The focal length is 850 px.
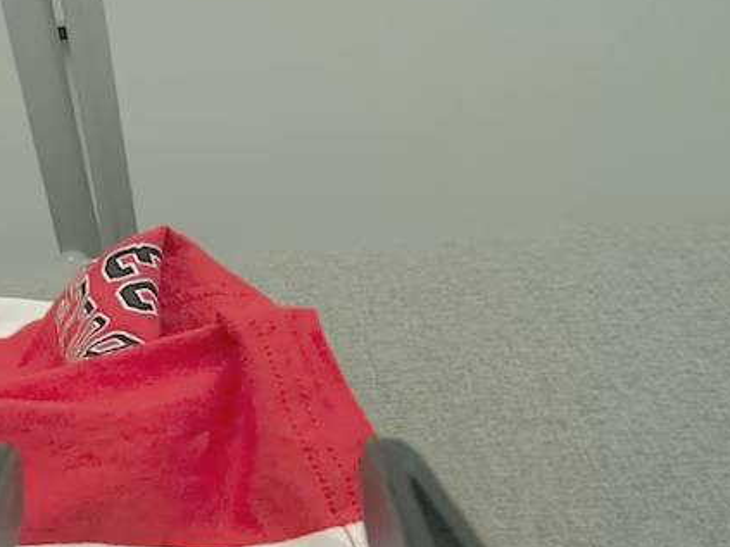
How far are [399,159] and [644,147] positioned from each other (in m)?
0.187

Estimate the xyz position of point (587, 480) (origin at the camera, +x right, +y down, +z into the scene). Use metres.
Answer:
(0.064, 0.061, 0.263)

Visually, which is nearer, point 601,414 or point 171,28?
point 601,414

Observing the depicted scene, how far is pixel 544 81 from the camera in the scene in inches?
28.18

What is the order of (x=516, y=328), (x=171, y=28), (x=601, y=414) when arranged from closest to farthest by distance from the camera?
1. (x=601, y=414)
2. (x=516, y=328)
3. (x=171, y=28)

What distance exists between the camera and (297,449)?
19.5 cm

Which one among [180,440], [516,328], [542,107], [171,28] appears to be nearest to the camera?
[180,440]

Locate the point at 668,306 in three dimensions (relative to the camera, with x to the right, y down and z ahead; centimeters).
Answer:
(11.4, 1.5, 36.3)

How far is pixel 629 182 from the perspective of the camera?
757 mm

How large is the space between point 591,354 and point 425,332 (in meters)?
0.058

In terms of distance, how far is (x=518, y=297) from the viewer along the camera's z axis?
369 mm

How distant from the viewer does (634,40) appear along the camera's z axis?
0.711 m

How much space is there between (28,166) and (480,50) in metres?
0.369

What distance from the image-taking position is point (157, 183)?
2.339 feet

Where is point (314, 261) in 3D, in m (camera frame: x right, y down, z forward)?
(-0.024, -0.005, 0.410)

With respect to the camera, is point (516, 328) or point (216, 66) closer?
point (516, 328)

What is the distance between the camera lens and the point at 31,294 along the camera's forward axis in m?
0.383

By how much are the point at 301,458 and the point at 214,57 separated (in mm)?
534

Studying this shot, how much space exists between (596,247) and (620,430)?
0.498 ft

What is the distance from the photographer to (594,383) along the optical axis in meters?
0.309

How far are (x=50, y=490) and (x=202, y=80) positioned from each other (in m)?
0.546

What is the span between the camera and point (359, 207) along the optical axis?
741mm
